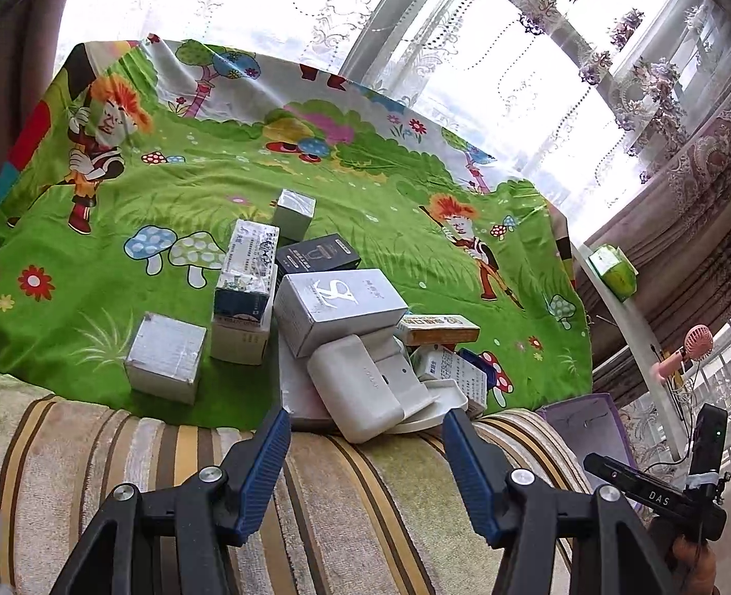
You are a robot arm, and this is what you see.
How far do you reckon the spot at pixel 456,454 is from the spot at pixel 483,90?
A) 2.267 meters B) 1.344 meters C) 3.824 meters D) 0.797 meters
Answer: D
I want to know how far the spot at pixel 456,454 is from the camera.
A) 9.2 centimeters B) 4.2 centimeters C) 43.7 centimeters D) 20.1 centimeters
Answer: A
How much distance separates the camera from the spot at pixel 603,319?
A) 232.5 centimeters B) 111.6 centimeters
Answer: B
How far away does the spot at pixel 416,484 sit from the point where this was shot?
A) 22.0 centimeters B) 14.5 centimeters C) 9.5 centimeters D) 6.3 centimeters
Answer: B
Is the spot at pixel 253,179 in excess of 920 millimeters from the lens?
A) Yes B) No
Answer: B
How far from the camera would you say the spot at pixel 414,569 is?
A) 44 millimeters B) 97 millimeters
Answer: B
